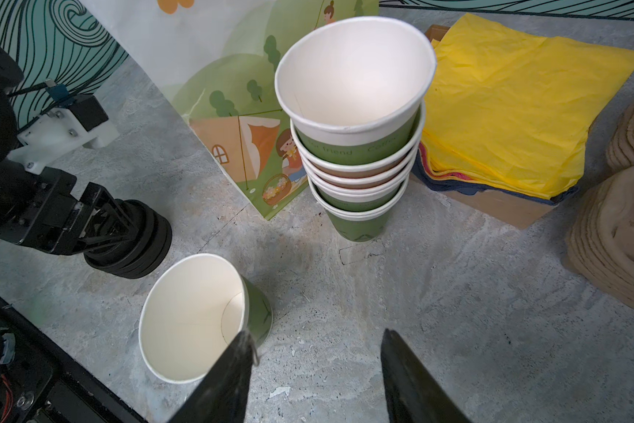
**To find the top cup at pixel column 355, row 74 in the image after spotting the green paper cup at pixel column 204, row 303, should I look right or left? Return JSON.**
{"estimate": "right"}

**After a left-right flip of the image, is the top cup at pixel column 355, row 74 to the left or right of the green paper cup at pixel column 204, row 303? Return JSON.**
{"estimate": "left"}

